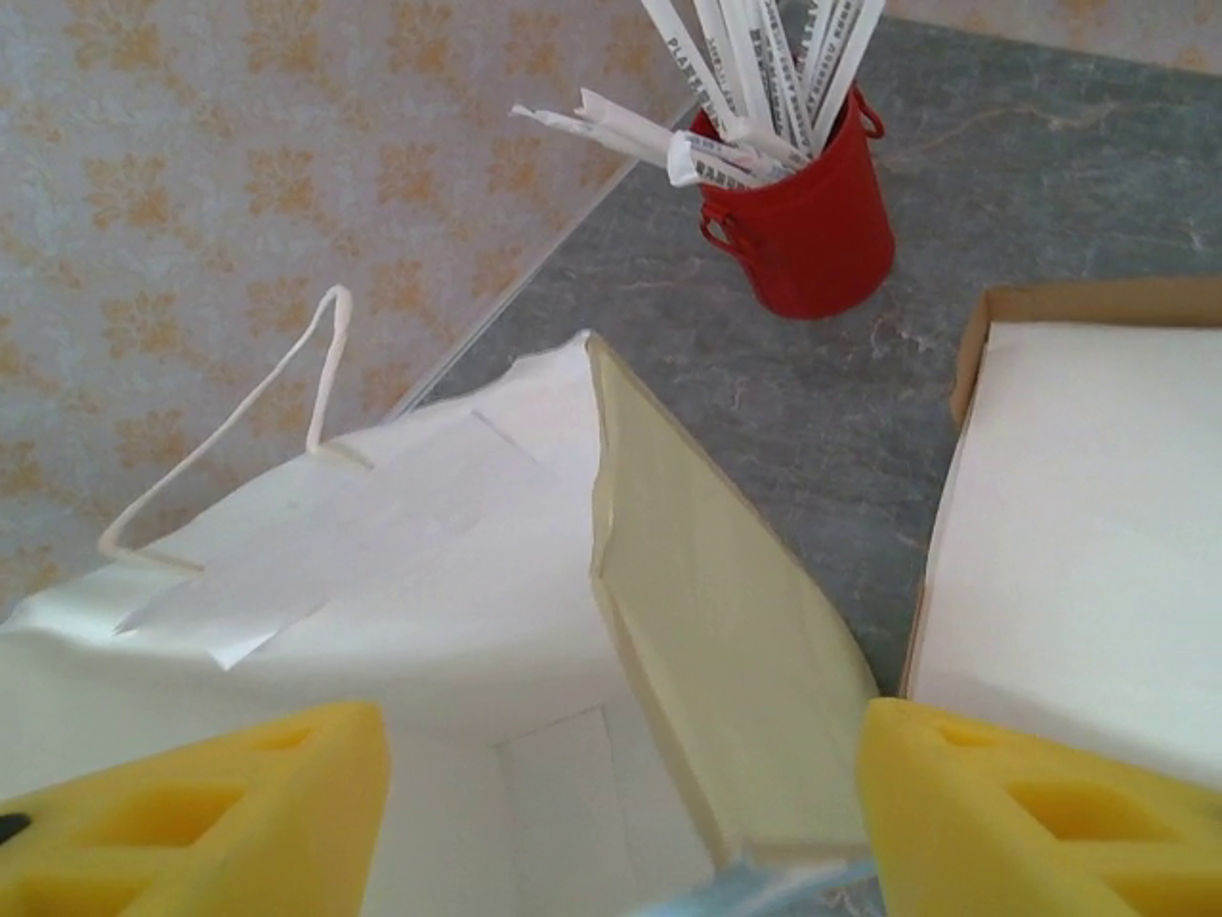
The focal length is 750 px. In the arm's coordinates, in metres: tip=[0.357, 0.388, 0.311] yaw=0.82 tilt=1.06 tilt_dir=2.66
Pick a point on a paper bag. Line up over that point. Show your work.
Paper bag: at (401, 568)
Going straight down, the gripper lands at: (712, 769)
Error right in the image ≈ -0.114 m
Error up in the image ≈ 0.072 m
Image right, in the arm's axes = (cos(yaw), sin(yaw)) = (cos(0.82), sin(0.82)) = (0.682, 0.731)
Image up, in the arm's axes = (-sin(yaw), cos(yaw)) = (-0.731, 0.682)
Move = error right · image right + error up · image up = -0.114 · (0.682, 0.731) + 0.072 · (-0.731, 0.682) = (-0.130, -0.034) m
Target = tip + move = (0.357, 0.388) + (-0.130, -0.034) = (0.227, 0.354) m
Distance to move = √((-0.130)² + (-0.034)²) = 0.134 m
Lined up before moving (within 0.02 m)? 0.134 ≥ 0.02, so no
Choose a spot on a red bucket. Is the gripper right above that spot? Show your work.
Red bucket: at (812, 239)
Going straight down, the gripper lands at: (712, 769)
Error right in the image ≈ 0.012 m
Error up in the image ≈ 0.289 m
Image right, in the arm's axes = (cos(yaw), sin(yaw)) = (cos(0.82), sin(0.82)) = (0.682, 0.731)
Image up, in the arm's axes = (-sin(yaw), cos(yaw)) = (-0.731, 0.682)
Move = error right · image right + error up · image up = 0.012 · (0.682, 0.731) + 0.289 · (-0.731, 0.682) = (-0.203, 0.206) m
Target = tip + move = (0.357, 0.388) + (-0.203, 0.206) = (0.154, 0.594) m
Distance to move = √((-0.203)² + 0.206²) = 0.289 m
Lined up (within 0.02 m)? 0.289 ≥ 0.02, so no
